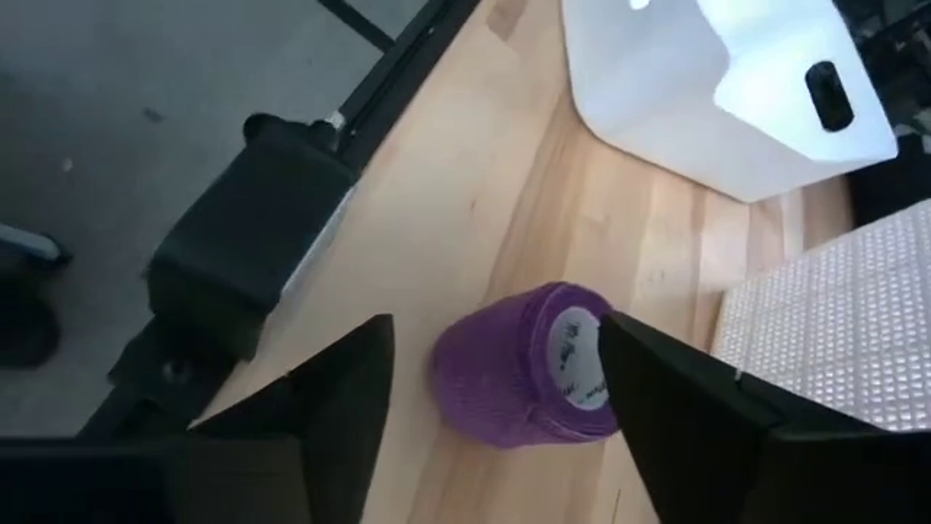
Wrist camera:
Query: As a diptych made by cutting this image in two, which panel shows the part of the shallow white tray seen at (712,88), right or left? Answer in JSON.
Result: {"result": "right"}
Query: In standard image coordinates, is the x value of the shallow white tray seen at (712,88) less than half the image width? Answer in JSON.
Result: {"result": "no"}
